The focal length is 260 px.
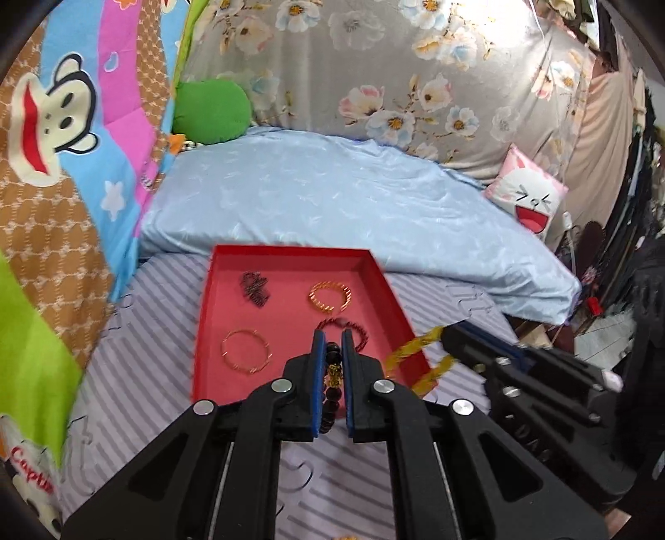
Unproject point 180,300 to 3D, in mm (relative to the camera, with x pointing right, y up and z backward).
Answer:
(-209, -41, -306)

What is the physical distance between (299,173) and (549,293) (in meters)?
0.791

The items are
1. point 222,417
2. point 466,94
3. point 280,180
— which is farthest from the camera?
point 466,94

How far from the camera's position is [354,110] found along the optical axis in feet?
3.053

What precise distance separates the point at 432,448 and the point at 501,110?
135.8cm

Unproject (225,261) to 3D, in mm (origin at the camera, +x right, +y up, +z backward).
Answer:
(-156, 12, -353)

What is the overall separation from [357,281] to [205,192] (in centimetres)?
35.2

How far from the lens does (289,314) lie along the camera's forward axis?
33.3 centimetres

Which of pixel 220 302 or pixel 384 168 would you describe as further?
pixel 384 168

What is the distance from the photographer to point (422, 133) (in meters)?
1.005

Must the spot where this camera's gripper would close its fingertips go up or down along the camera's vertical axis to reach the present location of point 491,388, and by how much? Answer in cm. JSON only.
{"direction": "down", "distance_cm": 1.8}

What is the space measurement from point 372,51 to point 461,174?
28.01 inches

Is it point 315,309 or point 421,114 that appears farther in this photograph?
point 421,114

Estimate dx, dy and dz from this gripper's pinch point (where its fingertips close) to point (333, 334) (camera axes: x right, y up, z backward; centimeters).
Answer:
(0.2, -4.8, -19.0)

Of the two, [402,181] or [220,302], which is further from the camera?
[402,181]

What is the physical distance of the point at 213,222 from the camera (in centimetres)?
39.2

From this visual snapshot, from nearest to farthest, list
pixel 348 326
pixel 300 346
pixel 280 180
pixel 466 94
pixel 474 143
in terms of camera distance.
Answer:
pixel 300 346 → pixel 348 326 → pixel 280 180 → pixel 466 94 → pixel 474 143

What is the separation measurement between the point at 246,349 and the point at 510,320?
2.169 ft

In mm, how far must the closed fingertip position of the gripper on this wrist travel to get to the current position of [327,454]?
162

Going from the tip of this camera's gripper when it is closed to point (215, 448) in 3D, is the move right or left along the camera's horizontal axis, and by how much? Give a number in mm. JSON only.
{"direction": "left", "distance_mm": 31}

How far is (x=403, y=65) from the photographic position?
75.6 cm

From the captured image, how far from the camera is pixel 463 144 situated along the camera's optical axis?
1.006 meters

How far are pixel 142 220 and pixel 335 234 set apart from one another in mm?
352

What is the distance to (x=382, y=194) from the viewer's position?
0.646m

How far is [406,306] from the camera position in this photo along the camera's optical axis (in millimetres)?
389

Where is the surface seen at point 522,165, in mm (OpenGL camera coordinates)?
(899, 494, -891)

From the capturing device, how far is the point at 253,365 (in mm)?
263
